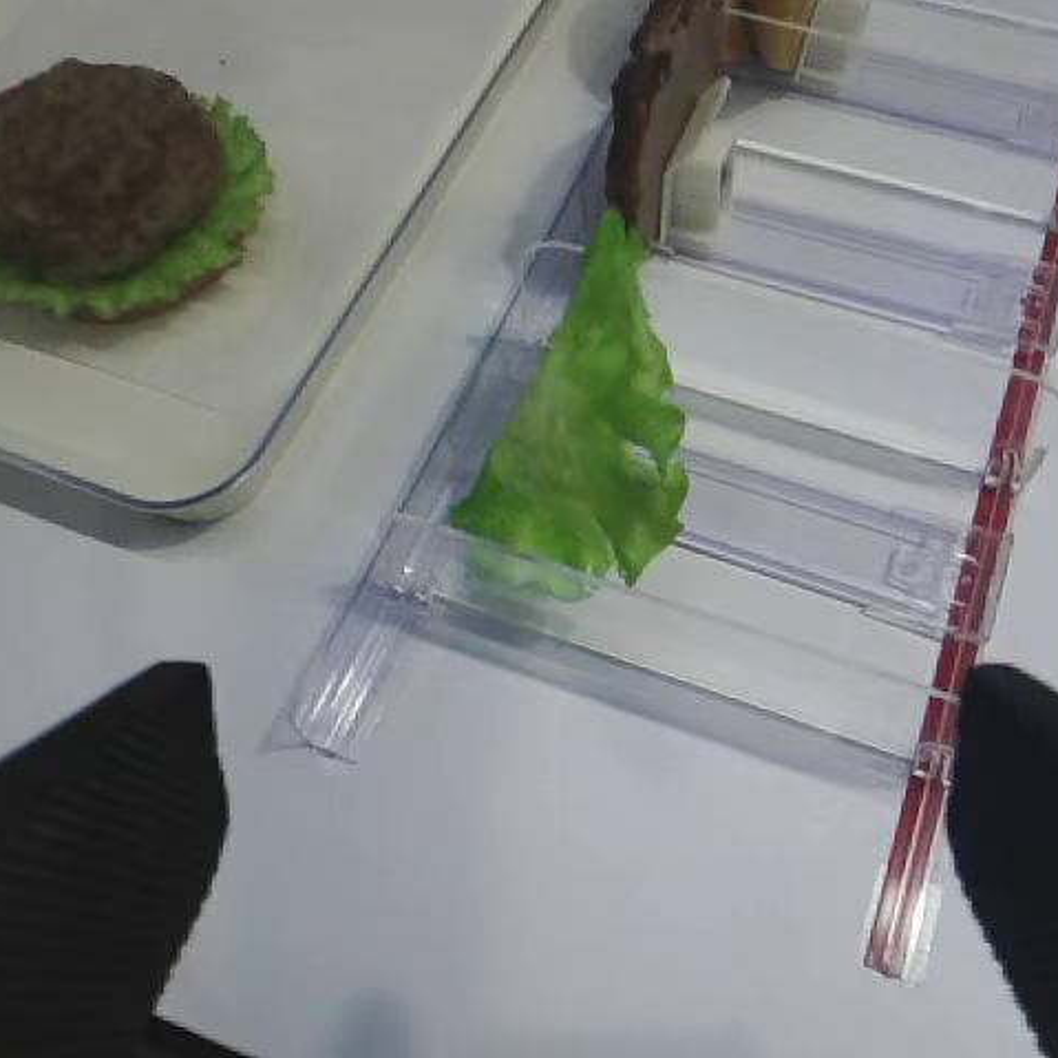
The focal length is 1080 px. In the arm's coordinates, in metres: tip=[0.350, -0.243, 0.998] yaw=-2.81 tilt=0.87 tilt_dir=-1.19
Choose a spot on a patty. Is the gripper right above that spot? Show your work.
Patty: at (91, 164)
Spot straight below the gripper: (631, 927)
Gap right in the picture ≈ -0.182 m
Gap up in the picture ≈ 0.242 m
Picture right, in the arm's axes = (cos(yaw), sin(yaw)) = (cos(-2.81), sin(-2.81)) = (-0.946, -0.326)
Picture up, in the arm's axes = (-sin(yaw), cos(yaw)) = (0.326, -0.946)
Move = gap right × picture right + gap up × picture up = -0.182 × (-0.946, -0.326) + 0.242 × (0.326, -0.946) = (0.251, -0.170) m
New position = tip + move = (0.350, -0.243) + (0.251, -0.170) = (0.601, -0.413) m
Length of the move = √(0.251² + (-0.170)²) = 0.303 m
Lined up (within 0.02 m)? 0.303 ≥ 0.02, so no
